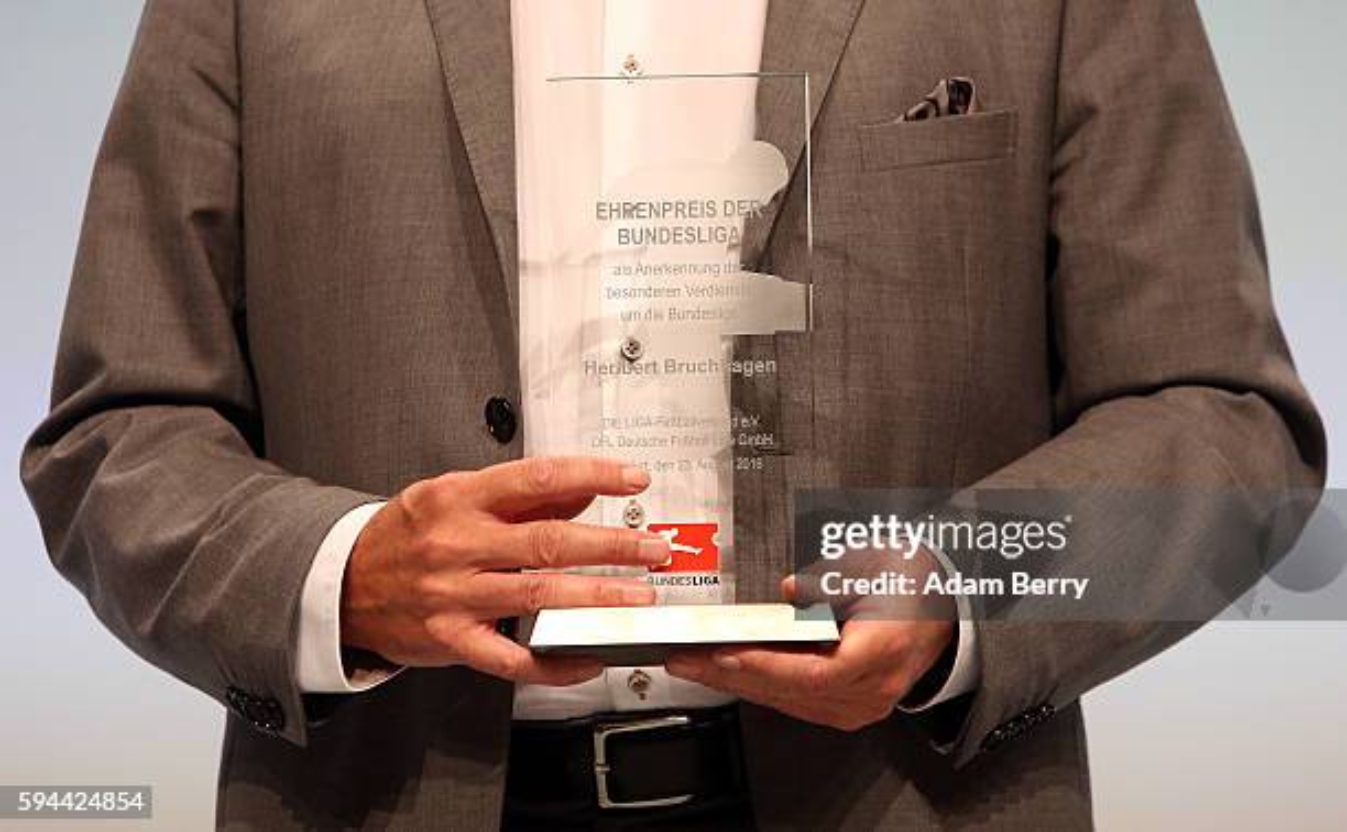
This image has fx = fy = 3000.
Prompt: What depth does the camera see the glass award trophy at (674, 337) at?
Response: 1527 millimetres

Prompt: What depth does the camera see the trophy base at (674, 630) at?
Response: 1473 millimetres

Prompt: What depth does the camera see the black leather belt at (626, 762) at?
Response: 1643 millimetres

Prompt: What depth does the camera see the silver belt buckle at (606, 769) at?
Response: 1641 millimetres

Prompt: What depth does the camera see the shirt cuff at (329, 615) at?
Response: 1584 millimetres

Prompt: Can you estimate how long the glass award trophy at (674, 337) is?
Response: 290 millimetres

